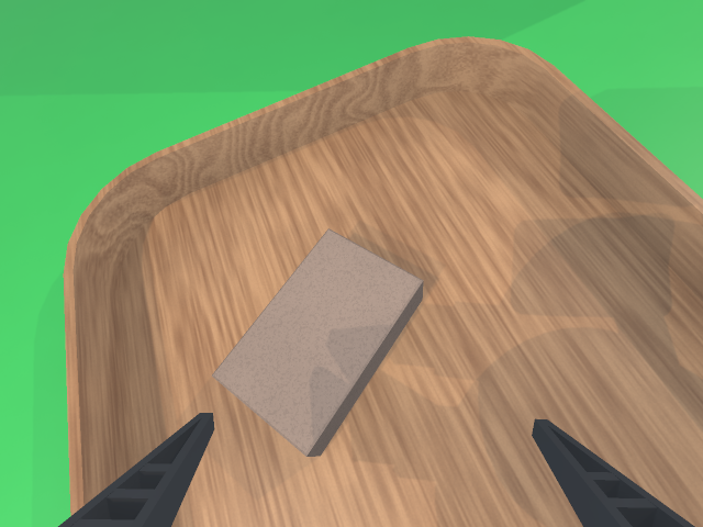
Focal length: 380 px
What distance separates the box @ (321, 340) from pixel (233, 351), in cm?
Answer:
3.4 cm
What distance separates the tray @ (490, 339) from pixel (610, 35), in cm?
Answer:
20.2 cm
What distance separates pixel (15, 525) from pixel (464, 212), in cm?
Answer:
23.0 cm
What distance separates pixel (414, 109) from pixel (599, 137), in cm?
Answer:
9.4 cm
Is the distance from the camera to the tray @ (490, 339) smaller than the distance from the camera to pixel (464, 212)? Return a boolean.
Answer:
True
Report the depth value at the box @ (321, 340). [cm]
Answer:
Roughly 14.0 cm from the viewpoint.
